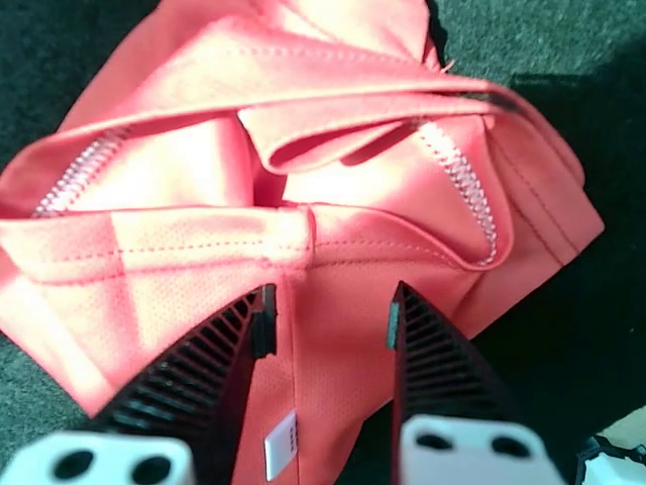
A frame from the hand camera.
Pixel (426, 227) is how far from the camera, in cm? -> 14.4
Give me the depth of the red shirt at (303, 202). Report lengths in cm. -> 14.0
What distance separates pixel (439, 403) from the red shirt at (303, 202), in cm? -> 7.3
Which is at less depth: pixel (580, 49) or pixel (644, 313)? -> pixel (580, 49)
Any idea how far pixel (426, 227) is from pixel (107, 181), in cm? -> 9.5
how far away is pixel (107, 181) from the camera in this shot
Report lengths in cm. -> 12.7
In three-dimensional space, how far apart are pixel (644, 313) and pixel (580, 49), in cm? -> 10.3
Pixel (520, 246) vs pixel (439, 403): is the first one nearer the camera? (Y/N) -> N
